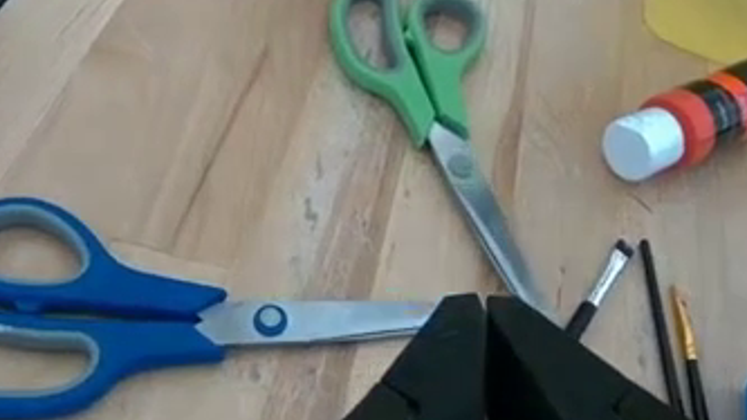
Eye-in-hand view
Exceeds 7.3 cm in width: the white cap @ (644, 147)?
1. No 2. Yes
1
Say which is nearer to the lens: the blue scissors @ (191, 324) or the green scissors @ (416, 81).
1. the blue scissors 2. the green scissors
1
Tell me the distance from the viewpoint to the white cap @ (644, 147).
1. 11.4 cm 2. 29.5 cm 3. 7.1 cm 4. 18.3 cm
2
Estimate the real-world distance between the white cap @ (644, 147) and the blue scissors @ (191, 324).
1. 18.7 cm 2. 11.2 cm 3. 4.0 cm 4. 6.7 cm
1
